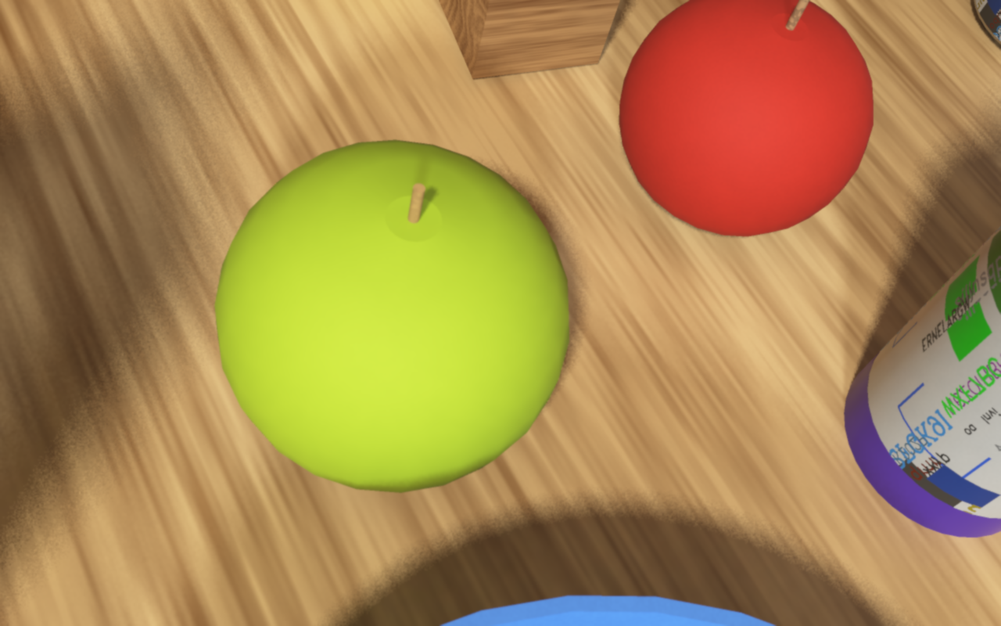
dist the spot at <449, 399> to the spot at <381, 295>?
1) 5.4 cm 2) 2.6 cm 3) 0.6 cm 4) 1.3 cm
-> 2
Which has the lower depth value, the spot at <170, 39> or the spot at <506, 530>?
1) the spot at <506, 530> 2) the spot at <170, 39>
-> 1
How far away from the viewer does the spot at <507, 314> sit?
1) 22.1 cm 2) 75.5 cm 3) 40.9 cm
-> 1
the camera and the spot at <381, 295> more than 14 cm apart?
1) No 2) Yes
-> 2
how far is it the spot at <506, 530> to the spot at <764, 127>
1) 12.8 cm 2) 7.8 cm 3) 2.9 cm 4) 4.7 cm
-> 1
